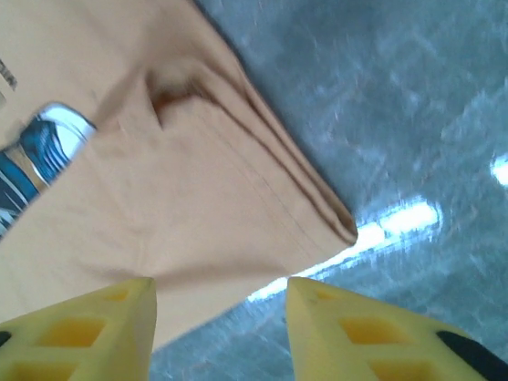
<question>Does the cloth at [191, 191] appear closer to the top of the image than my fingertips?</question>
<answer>Yes.</answer>
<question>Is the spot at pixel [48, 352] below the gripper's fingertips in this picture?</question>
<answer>Yes.</answer>
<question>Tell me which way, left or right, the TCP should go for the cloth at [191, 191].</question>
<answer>Left.</answer>
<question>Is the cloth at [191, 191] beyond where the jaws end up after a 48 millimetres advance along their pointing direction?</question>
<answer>Yes.</answer>
